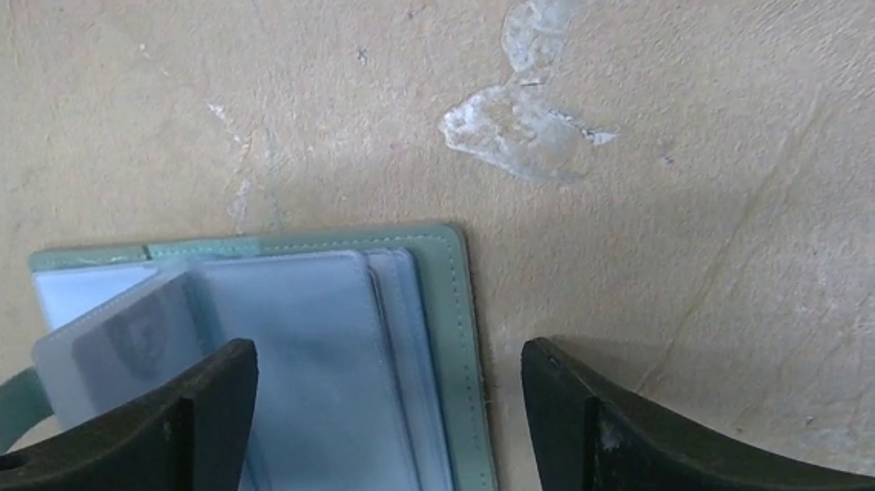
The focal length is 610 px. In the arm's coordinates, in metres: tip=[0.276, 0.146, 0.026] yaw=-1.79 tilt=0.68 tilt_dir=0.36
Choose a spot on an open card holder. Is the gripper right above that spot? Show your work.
Open card holder: pixel (330, 401)
Going straight down, the gripper lands at: (392, 348)
Gap right in the picture ≈ -0.020 m
Gap up in the picture ≈ -0.021 m
Picture right, in the arm's axes = (cos(yaw), sin(yaw)) = (cos(-1.79), sin(-1.79)) = (-0.217, -0.976)
Picture up, in the arm's axes = (-sin(yaw), cos(yaw)) = (0.976, -0.217)
Move = gap right · picture right + gap up · picture up = -0.020 · (-0.217, -0.976) + (-0.021) · (0.976, -0.217) = (-0.016, 0.024) m
Goal = tip + move = (0.276, 0.146) + (-0.016, 0.024) = (0.260, 0.170) m
Distance to move = √((-0.016)² + 0.024²) = 0.029 m
Lined up (within 0.02 m)? 0.029 ≥ 0.02, so no
